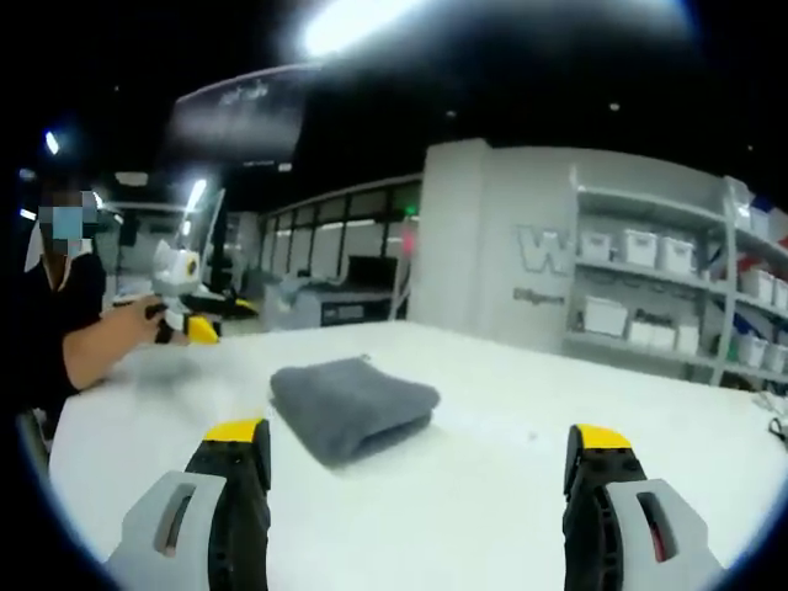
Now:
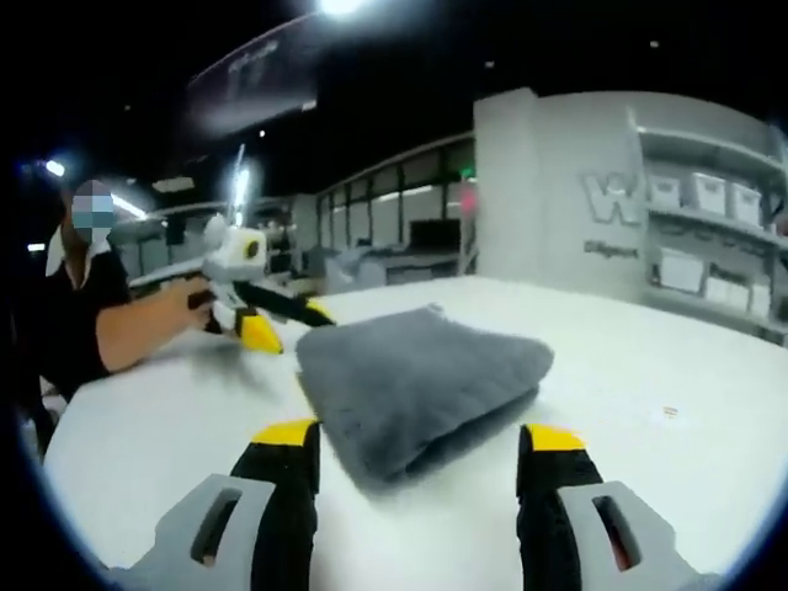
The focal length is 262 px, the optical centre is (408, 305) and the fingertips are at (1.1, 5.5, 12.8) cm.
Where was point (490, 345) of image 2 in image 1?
[399, 386]
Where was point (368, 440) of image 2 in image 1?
[328, 436]
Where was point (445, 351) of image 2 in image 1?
[372, 390]
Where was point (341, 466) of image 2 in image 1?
[310, 453]
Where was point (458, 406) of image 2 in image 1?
[378, 419]
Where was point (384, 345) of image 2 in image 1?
[328, 382]
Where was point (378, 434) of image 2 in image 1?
[333, 432]
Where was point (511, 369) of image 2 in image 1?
[412, 403]
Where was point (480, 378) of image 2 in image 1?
[393, 405]
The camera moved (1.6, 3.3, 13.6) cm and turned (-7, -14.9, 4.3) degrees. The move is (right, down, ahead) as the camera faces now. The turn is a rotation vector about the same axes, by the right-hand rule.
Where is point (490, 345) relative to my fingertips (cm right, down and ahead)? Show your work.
Same point in image 1: (399, 386)
Lens distortion: too large to triangulate
Estimated depth: about 20.5 cm
Right of the camera: about 6.7 cm
Down from the camera: about 3.2 cm
Offset = (right, down, depth) - fingertips = (6.7, 3.2, 20.5) - (1.1, 5.5, 12.8) = (5.6, -2.3, 7.7) cm
Would the fingertips close on that exact spot? no
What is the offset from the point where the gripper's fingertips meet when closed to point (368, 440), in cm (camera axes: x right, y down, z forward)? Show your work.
Same point in image 1: (328, 436)
Lens distortion: too large to triangulate
Estimated depth: about 13.4 cm
Right of the camera: about -2.3 cm
Down from the camera: about 7.7 cm
Offset = (right, down, depth) - fingertips = (-2.3, 7.7, 13.4) - (1.1, 5.5, 12.8) = (-3.4, 2.2, 0.6) cm
Would the fingertips close on that exact spot? no
